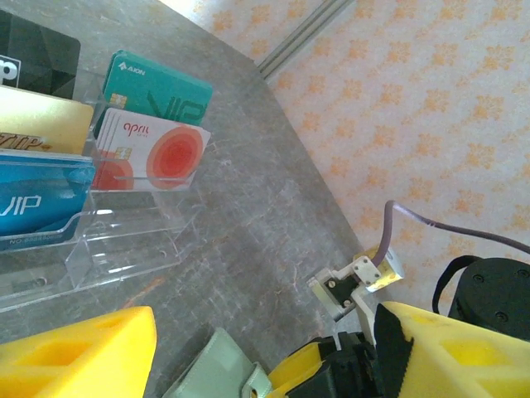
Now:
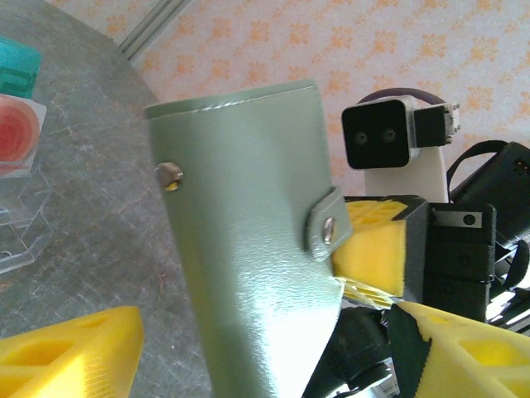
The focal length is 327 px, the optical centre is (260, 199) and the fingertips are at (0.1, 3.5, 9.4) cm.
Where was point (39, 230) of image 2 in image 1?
[185, 235]
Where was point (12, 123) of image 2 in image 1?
[184, 147]
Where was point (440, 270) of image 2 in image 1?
out of view
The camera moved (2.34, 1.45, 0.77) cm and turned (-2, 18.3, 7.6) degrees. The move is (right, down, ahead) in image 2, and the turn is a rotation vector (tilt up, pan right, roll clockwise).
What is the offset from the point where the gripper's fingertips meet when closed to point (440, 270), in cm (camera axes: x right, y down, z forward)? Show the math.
Same point in image 1: out of view, so can't triangulate
Depth by eye: about 17.9 cm
Right of the camera = (x - centre x) * depth / focal length = (440 - 260) * 17.9 / 327 = 9.9 cm
Down from the camera = (y - centre y) * depth / focal length = (270 - 199) * 17.9 / 327 = 3.9 cm
From the fingertips = (right, down, depth) - fingertips = (9.9, 3.9, 17.9) - (0.1, 3.5, 9.4) = (9.8, 0.4, 8.5) cm
Between the fingers? no
